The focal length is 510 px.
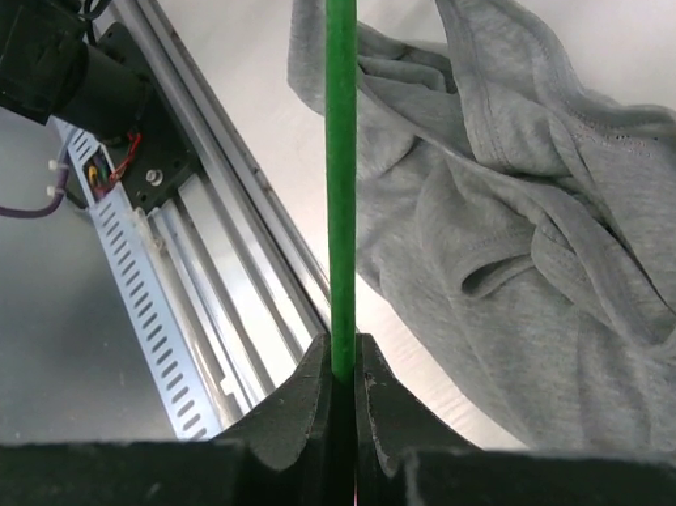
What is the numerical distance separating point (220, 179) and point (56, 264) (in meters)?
0.197

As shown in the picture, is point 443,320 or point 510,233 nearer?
point 510,233

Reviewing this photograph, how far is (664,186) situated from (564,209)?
35 millimetres

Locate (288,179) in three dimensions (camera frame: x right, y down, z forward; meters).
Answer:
(-0.034, -0.050, 0.361)

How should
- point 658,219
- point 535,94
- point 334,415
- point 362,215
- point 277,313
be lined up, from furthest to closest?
point 277,313 > point 362,215 > point 535,94 > point 658,219 > point 334,415

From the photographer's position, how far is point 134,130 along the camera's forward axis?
434mm

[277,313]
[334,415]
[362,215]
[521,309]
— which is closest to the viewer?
[334,415]

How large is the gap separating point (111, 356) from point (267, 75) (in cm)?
25.0

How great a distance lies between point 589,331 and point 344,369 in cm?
11.7

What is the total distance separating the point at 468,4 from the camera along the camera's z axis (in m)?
0.249

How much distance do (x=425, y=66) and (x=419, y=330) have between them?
0.145 meters

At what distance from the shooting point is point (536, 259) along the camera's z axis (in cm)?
20.3

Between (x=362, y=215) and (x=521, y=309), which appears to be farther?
(x=362, y=215)

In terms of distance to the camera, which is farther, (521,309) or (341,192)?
(521,309)

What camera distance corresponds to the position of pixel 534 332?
201mm

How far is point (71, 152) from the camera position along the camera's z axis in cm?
49.9

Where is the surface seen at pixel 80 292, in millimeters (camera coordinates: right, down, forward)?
(-221, 34, 446)

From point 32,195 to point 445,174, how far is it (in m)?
0.441

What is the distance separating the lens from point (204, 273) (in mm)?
378

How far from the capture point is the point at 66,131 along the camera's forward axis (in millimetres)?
507

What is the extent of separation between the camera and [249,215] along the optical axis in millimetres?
373

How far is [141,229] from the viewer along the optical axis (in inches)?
16.48

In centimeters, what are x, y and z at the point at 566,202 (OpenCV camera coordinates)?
(8.9, -2.0, 19.6)
